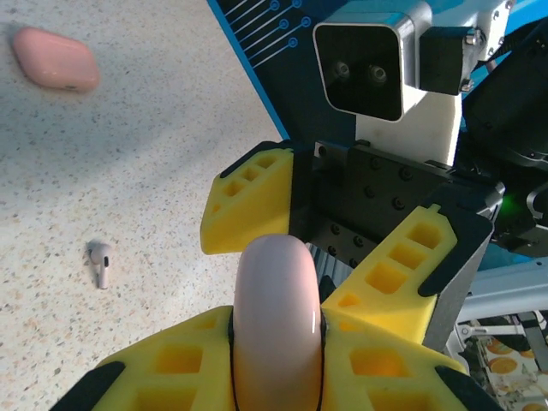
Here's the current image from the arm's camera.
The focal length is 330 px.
**Question:** Locate a pale pink charging case and estimate the distance from the camera (mm). Don't guess: give "n/a" if it isn't shown.
**Answer:** (x=276, y=330), 68 millimetres

